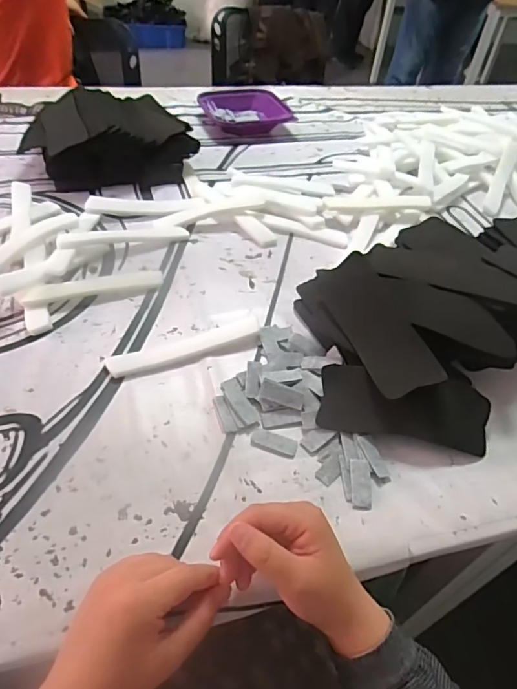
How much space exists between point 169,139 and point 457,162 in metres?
0.570

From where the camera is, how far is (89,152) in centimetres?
77.9

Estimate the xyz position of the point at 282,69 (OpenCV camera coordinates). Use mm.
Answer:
(102, -1186, 2043)

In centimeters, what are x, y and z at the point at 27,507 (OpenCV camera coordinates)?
(-20.8, 14.7, 42.7)

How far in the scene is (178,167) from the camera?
0.855 meters

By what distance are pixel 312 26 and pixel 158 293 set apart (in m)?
1.843

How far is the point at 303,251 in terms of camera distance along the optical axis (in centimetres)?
74.8

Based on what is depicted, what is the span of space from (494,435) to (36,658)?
481 millimetres

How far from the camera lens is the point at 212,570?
1.151 feet

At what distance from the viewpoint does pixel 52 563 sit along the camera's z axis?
0.395 metres

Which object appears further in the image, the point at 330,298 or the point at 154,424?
the point at 330,298

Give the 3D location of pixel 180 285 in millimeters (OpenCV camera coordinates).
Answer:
(-108, -82, 659)

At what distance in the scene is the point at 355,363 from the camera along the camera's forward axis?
53.9 centimetres

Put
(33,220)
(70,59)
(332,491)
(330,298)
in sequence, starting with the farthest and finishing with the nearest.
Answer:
(70,59) > (33,220) > (330,298) > (332,491)

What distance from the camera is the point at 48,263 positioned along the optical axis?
619mm

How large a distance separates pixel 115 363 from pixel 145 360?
0.035 metres

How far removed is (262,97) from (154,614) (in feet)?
3.590

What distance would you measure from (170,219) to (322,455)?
476 millimetres

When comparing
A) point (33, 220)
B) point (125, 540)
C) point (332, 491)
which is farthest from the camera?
point (33, 220)

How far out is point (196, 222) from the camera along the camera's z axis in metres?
0.773

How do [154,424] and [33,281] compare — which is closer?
[154,424]

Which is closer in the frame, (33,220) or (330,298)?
(330,298)

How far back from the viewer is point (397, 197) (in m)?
0.852
